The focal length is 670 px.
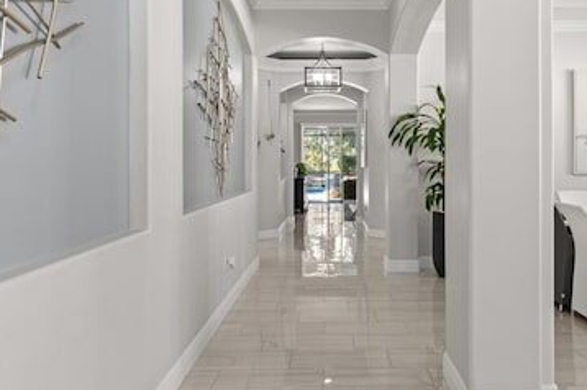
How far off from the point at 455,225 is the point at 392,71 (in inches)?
167

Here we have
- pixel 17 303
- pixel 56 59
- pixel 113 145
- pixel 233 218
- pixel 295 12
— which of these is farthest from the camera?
pixel 295 12

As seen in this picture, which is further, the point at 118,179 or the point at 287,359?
the point at 287,359

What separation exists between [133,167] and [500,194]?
168 cm

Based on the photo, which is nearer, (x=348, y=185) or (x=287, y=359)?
(x=287, y=359)

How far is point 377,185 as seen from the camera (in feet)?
35.0

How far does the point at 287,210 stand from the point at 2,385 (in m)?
11.6

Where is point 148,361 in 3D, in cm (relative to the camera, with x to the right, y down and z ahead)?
(-65, 75, 307)

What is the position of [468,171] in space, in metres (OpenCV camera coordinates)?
(0.83, -0.11, 3.12)

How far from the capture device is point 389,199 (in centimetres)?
754

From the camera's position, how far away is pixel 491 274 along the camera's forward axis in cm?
307

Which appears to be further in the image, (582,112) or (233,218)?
(582,112)

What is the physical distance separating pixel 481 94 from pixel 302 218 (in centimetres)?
1200

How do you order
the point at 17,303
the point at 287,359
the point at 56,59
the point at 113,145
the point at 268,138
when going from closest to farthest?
the point at 17,303 < the point at 56,59 < the point at 113,145 < the point at 287,359 < the point at 268,138

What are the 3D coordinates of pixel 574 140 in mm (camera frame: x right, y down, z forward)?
(3348, -653, 7779)

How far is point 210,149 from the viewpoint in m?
5.07

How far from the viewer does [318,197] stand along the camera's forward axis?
19.8 m

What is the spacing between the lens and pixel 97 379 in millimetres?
2400

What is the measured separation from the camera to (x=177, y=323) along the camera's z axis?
364cm

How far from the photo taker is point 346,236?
36.2 ft

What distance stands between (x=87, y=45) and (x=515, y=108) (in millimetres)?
1873

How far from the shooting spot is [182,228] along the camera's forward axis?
3791 millimetres

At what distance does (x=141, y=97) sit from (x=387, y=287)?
4037 millimetres
